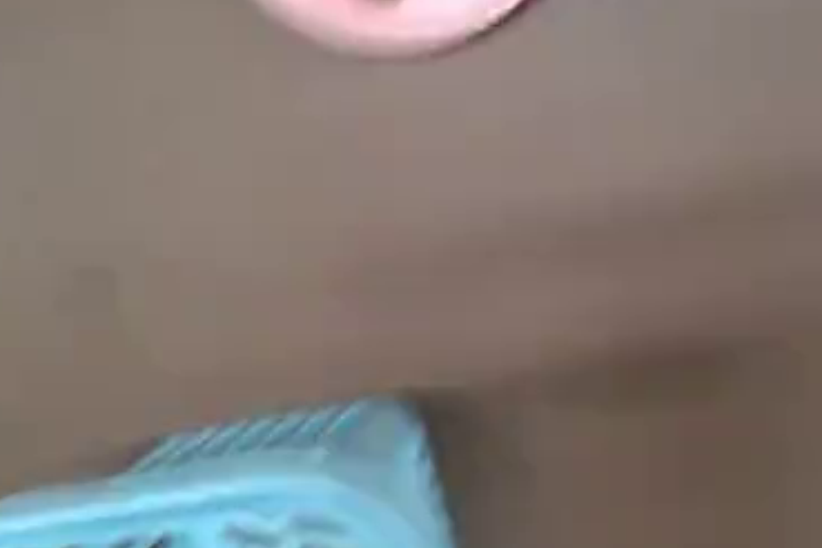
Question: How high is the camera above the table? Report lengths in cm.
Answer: ~48.3 cm

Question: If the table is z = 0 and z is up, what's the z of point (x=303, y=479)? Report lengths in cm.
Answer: ~18.0 cm

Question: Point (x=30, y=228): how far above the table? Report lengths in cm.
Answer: ~0.0 cm

